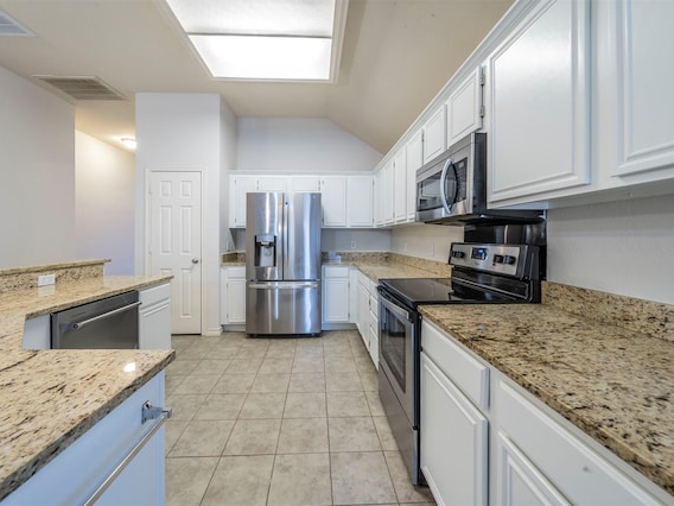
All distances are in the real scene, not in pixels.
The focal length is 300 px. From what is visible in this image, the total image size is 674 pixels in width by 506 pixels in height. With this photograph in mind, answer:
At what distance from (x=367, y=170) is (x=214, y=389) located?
3.46m

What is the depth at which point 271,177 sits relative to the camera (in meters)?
3.96

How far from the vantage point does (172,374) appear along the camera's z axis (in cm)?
263

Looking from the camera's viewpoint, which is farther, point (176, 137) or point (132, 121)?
point (132, 121)

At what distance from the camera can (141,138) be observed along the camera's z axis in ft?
11.9

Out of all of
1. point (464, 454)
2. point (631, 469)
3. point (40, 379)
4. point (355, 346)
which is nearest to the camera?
point (631, 469)

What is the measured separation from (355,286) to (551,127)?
2901 mm

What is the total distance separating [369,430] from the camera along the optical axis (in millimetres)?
1904

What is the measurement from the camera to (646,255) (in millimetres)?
1041

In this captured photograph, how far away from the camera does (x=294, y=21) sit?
223 cm

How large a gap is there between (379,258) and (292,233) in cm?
146

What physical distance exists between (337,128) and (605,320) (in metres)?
4.02

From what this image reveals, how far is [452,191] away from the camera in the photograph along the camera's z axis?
165cm

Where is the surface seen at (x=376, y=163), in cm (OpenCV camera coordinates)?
(59, -135, 450)

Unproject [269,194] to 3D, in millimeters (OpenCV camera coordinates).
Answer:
(-803, -702, 3548)

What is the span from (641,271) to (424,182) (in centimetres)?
127

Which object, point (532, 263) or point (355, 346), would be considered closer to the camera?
point (532, 263)

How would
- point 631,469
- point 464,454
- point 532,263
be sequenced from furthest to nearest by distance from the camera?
point 532,263
point 464,454
point 631,469

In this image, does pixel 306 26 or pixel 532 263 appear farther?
pixel 306 26

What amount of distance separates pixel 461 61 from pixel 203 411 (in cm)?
300

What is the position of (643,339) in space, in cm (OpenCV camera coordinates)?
(98, 27, 97)

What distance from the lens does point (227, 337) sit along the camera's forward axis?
366 centimetres

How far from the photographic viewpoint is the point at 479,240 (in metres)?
1.96
